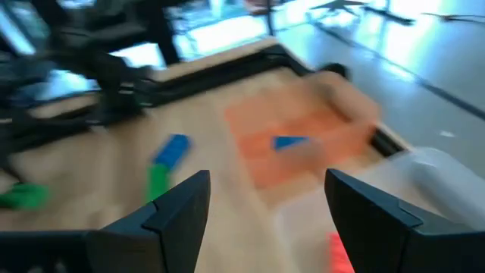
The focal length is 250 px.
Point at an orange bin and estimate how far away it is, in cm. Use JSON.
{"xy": [317, 108], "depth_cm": 41.5}
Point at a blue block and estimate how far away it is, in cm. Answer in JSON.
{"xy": [174, 151], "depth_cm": 37.9}
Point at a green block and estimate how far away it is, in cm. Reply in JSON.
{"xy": [159, 184], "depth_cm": 32.2}
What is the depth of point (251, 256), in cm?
26.4
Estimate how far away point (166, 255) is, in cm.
6.4
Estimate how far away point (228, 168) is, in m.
0.361
